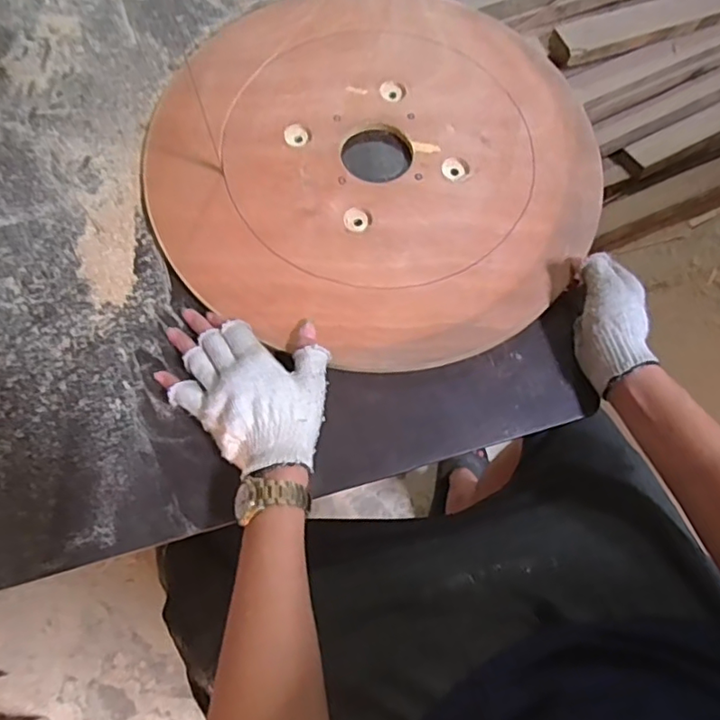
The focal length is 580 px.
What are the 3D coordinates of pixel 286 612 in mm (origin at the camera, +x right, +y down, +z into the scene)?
(-51, 175, 405)

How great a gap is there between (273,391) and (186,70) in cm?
40.9

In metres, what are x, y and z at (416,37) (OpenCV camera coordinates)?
(0.066, -0.378, 0.674)

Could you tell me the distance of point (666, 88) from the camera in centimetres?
146.9

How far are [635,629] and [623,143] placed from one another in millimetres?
1323

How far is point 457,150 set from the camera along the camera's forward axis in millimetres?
629

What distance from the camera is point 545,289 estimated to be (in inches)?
22.55

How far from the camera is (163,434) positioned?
534mm

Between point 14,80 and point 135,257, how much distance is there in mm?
268

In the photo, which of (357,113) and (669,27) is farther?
(669,27)

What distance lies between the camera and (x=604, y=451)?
626mm

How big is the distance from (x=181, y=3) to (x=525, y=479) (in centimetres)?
68.8

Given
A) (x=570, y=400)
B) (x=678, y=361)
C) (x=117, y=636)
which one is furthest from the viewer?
(x=678, y=361)

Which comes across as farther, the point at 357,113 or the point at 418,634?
the point at 357,113

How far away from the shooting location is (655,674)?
0.408 metres

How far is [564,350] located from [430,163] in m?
0.244

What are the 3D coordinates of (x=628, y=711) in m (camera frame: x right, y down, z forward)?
(0.179, 0.234, 0.383)

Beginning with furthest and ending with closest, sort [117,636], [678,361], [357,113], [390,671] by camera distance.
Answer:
1. [678,361]
2. [117,636]
3. [357,113]
4. [390,671]

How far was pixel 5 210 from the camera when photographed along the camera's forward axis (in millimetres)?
603

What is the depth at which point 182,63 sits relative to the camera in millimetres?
666

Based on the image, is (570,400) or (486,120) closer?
(570,400)

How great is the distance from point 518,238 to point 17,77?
22.91 inches

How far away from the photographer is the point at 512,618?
18.39 inches
